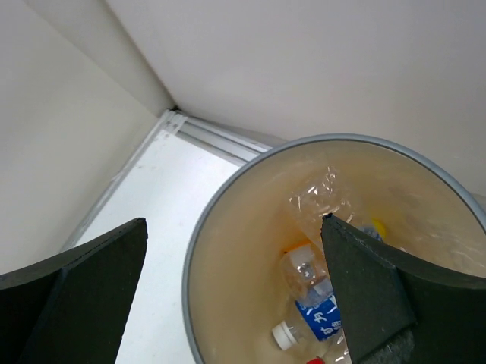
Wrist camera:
Question: After going 7 centimeters forward, am I still short of the bin @ <235, 295>? Format: JSON
Answer: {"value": false}

Question: How far apart are the fingertips and the plastic bottle @ <317, 322>, in cm? Format: JSON
Answer: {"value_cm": 25.2}

